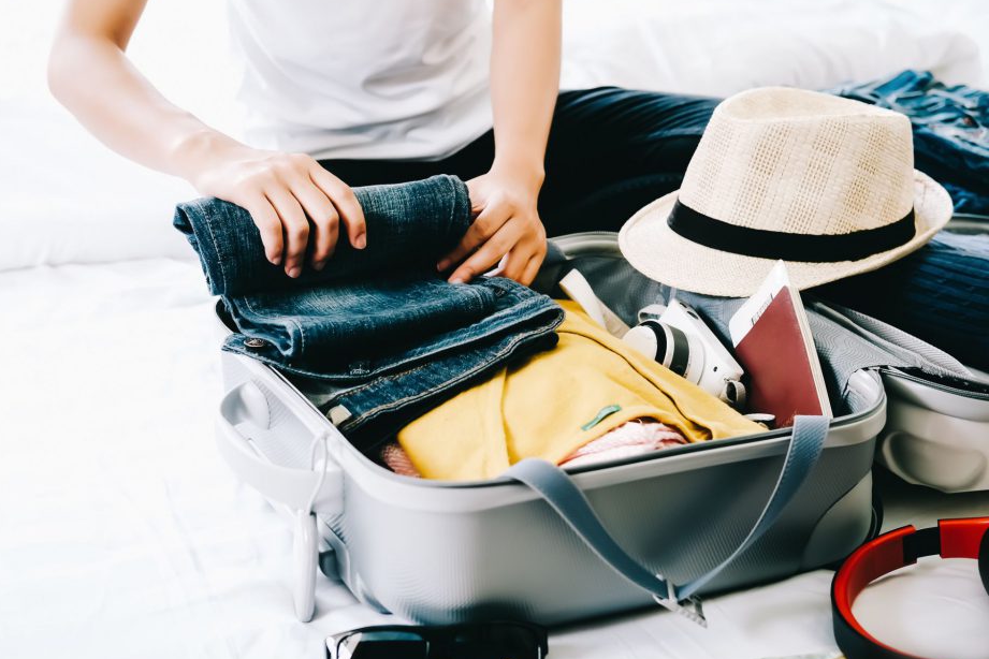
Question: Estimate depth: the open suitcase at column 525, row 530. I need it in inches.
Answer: 36.8in.

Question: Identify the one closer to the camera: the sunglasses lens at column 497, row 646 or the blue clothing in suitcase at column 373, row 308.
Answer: The sunglasses lens.

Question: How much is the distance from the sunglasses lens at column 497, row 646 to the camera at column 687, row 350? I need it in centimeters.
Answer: 31.6cm.

